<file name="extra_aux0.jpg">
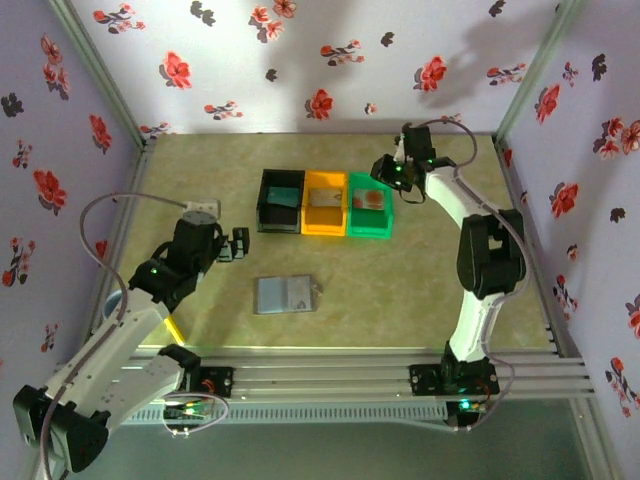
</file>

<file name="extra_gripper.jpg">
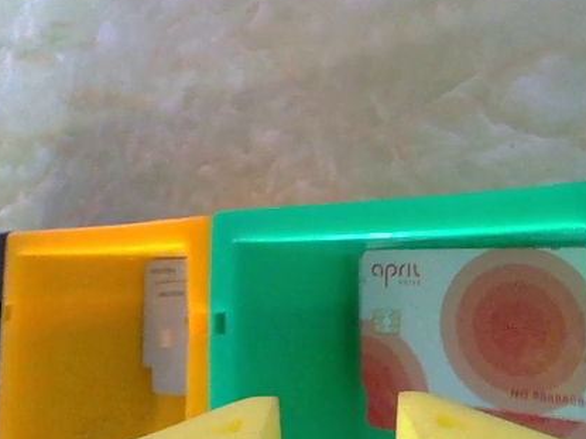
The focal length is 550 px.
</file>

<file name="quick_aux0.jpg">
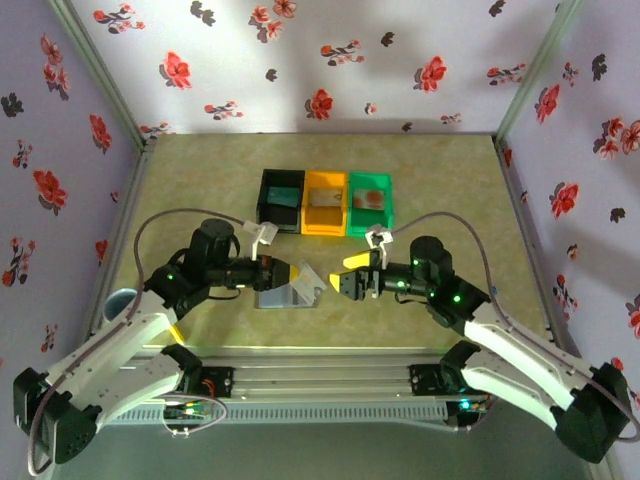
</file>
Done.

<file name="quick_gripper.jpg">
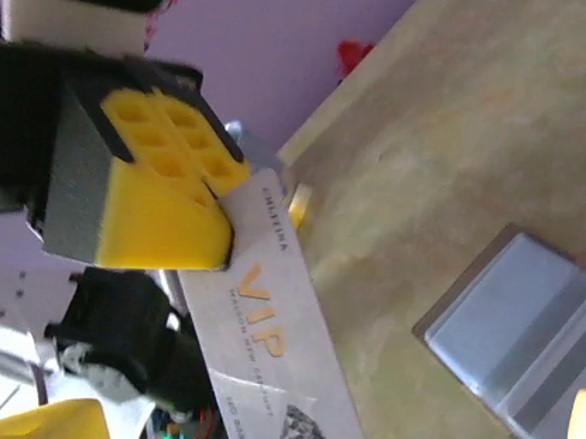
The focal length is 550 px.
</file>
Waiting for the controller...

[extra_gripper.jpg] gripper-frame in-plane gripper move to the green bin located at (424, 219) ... right: 22 mm, up: 11 mm
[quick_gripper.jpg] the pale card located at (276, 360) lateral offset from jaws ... left: 17 mm
